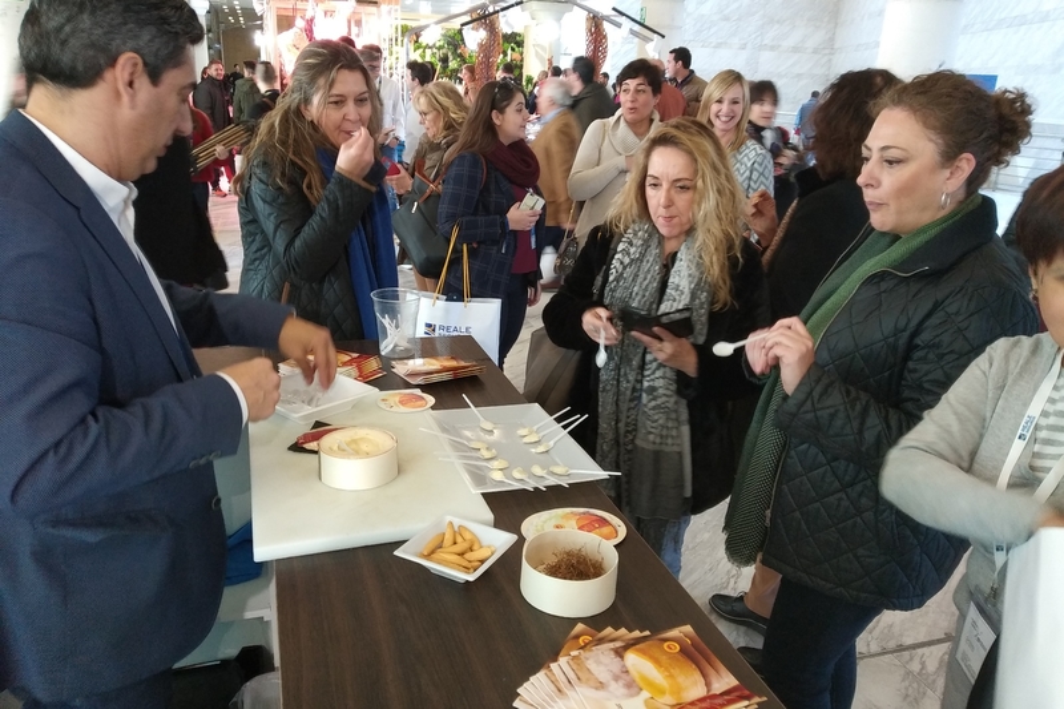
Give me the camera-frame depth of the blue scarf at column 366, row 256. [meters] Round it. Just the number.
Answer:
2.33
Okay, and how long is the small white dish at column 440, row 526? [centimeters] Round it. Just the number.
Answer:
18
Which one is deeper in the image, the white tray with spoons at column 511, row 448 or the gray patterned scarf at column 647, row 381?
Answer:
gray patterned scarf
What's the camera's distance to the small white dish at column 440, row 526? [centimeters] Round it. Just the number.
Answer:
143
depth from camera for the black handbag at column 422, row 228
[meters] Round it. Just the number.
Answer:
3.48
